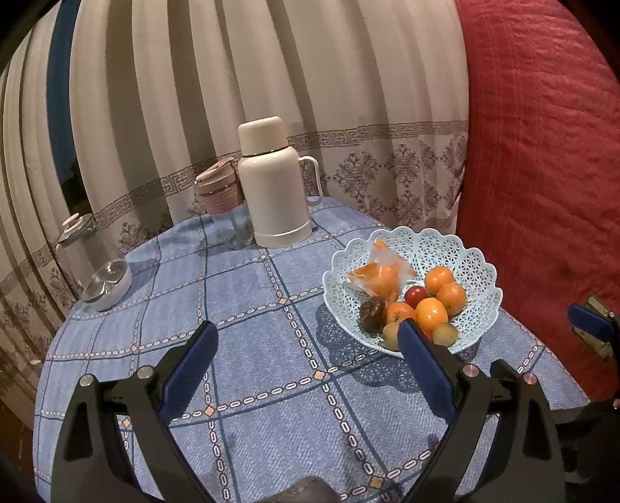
Prompt: Which of the white thermos or the dark brown fruit at 373,312 would a right-to-left scan of the image pass over first?
Response: the dark brown fruit

Prompt: If the photo were mistakenly rotated 180 degrees and then flipped top-to-bottom, which side of centre would the pale blue lattice basket at 471,263 be on, right or left?
Response: left

Prompt: Suppose the dark brown fruit at 373,312 and the white thermos trade spots. Would the dark brown fruit at 373,312 then be the one farther right in the image?
Response: no

Prompt: Leaving out the nearer of the dark brown fruit at 373,312 and the white thermos to the camera, is the dark brown fruit at 373,312 the one left?
Response: no

Prompt: Is it false that the dark brown fruit at 373,312 is closer to the camera than the white thermos?
Response: no

